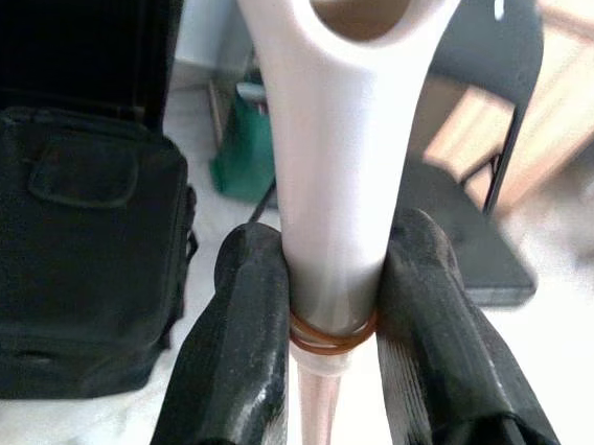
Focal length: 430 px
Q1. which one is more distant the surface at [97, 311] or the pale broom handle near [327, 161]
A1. surface at [97, 311]

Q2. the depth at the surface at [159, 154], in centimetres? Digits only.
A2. 85.9

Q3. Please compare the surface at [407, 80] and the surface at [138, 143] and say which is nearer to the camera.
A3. surface at [407, 80]

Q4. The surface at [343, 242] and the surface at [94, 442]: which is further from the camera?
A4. surface at [94, 442]

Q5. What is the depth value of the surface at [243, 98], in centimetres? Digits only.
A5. 105.3

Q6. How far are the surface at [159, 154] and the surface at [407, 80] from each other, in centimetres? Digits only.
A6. 85.8

